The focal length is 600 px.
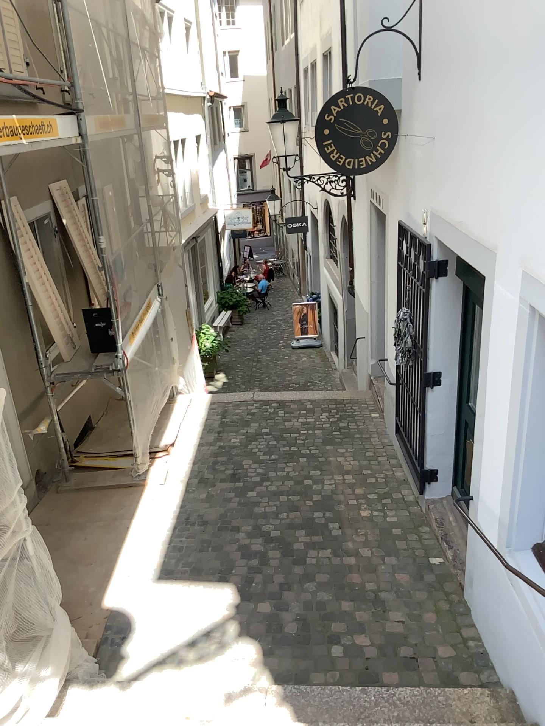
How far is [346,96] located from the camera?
4.30m

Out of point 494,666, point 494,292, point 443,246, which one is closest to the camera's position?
point 494,292

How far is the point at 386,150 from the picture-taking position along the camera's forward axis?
4449 millimetres

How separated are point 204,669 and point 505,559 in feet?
5.65

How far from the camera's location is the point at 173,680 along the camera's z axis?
3.23 meters

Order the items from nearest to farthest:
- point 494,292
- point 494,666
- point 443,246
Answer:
point 494,292 → point 494,666 → point 443,246

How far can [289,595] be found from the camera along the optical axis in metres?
4.02

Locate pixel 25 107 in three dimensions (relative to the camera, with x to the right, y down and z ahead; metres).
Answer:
(-1.51, -1.55, 3.68)

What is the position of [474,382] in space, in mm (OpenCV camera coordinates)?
(1475, 162, 4438)

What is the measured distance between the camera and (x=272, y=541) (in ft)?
15.3

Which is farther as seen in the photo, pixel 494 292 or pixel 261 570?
pixel 261 570

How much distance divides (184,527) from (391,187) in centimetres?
330

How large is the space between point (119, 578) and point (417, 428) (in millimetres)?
2582

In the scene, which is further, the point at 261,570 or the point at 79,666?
the point at 261,570

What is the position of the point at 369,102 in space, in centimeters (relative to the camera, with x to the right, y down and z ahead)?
(68, -185, 431)

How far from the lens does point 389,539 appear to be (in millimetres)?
4629

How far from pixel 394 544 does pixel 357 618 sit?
91cm

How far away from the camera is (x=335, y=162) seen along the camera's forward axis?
14.6 feet

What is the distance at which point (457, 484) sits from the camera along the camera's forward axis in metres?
4.77

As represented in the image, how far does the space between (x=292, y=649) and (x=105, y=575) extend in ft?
5.07

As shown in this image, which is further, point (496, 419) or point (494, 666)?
point (494, 666)

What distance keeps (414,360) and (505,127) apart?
2461 millimetres

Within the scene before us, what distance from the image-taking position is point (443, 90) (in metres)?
3.51
